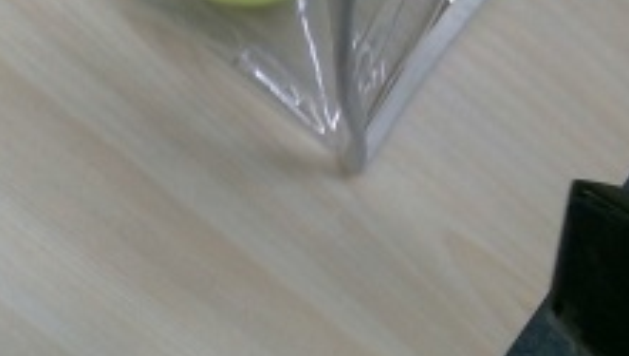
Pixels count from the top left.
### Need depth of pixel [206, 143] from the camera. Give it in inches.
10.7 in

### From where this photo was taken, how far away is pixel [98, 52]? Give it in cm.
25.7 cm

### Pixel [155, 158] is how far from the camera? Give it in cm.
26.5 cm

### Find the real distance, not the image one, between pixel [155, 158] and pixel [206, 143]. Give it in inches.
0.9 in

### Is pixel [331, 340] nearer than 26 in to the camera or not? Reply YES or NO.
YES

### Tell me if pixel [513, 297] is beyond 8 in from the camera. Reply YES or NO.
YES

